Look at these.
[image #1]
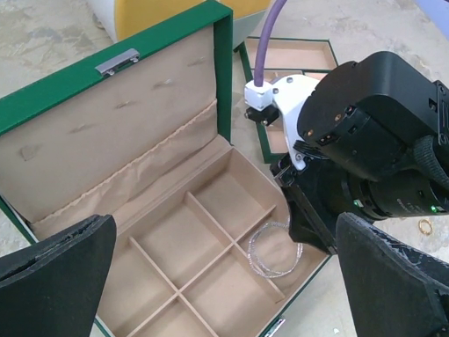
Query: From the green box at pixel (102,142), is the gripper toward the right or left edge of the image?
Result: Right
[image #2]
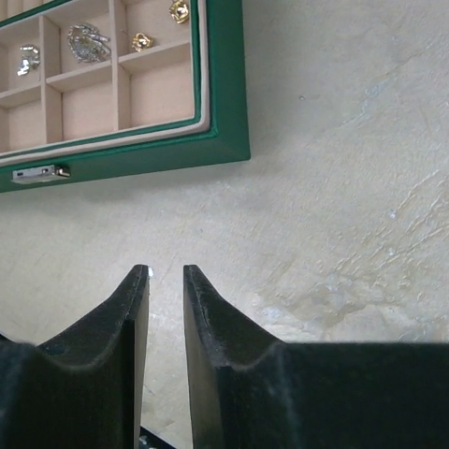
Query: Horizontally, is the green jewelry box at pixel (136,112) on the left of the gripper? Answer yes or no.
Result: Yes
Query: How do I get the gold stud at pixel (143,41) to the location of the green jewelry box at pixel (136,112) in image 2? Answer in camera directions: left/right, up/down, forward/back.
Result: 4 mm left, 39 mm down, 2 mm forward
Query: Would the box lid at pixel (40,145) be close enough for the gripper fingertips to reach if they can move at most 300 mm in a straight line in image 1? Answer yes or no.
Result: Yes
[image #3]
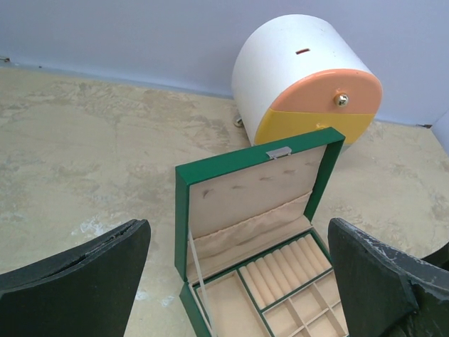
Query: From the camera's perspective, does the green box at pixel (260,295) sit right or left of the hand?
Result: Right
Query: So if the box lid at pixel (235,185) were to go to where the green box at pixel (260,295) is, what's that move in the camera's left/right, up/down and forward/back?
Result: 31 mm right, 151 mm down, 55 mm forward
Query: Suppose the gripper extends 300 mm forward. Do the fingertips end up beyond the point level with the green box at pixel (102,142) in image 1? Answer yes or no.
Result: Yes
